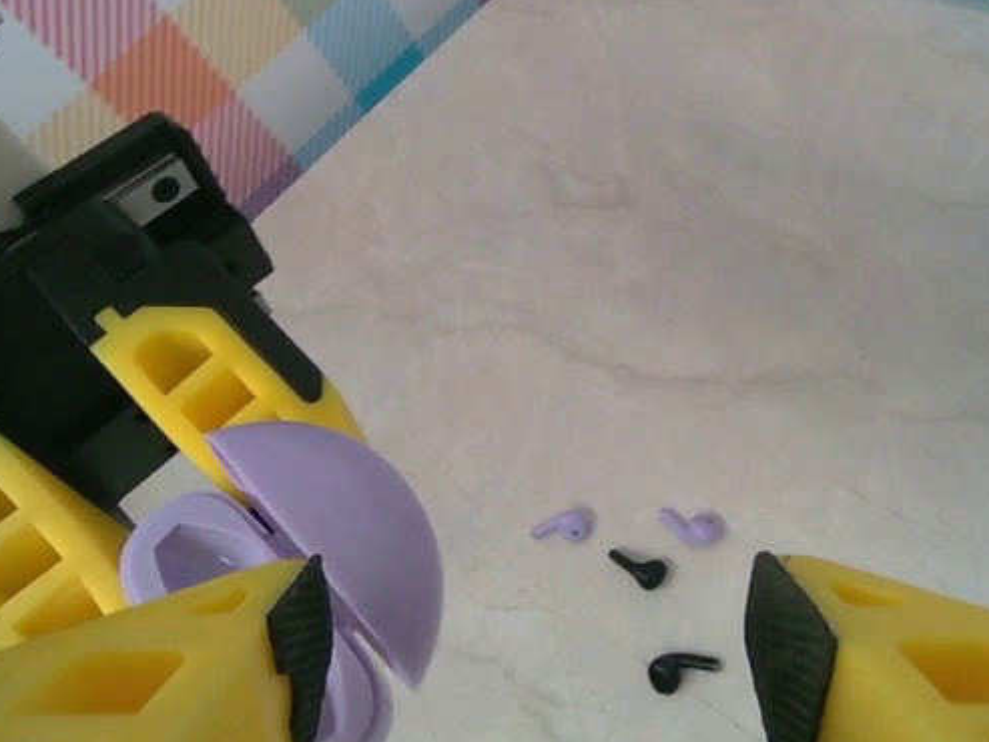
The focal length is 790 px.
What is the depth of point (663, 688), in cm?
35.9
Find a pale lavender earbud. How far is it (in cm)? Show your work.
Location: (701, 530)
Edge pixels: (667, 526), (723, 531)
Apparent size = sqrt((723 - 667)**2 + (531 - 526)**2) = 56 px
Real size ~ 2.8 cm
Distance from the camera = focal length * real size / apparent size = 790 * 2.8 / 56 = 39.5 cm
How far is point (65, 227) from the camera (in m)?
0.141
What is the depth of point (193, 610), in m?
0.076
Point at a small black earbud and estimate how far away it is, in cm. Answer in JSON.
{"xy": [665, 668], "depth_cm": 36.1}
